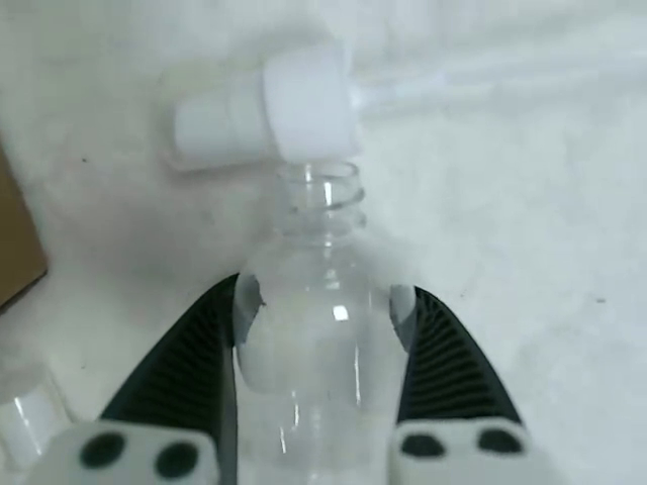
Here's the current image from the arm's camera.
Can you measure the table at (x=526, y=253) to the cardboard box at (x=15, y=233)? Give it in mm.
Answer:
135
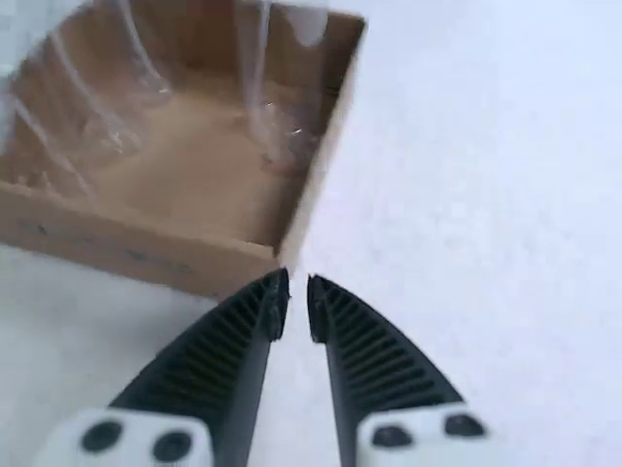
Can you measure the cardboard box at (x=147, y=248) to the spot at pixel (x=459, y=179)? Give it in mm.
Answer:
174
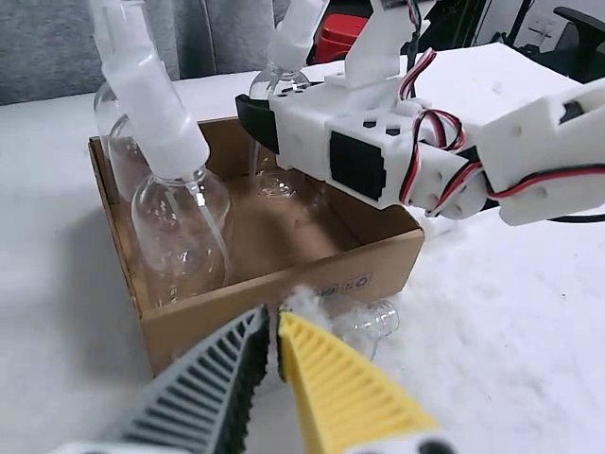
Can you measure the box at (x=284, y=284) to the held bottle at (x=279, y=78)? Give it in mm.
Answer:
131
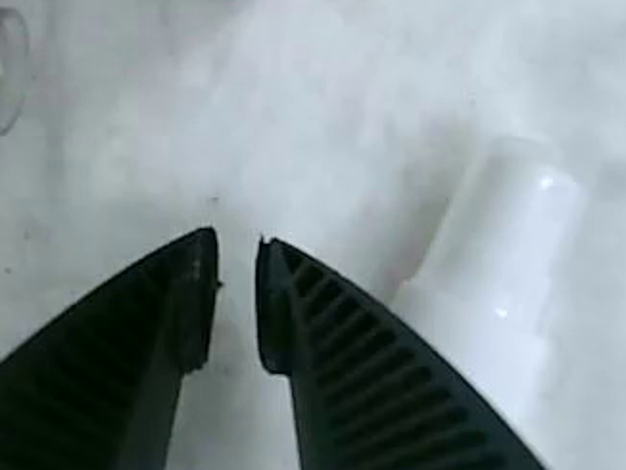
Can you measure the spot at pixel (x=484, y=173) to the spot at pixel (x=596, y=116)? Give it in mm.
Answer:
24
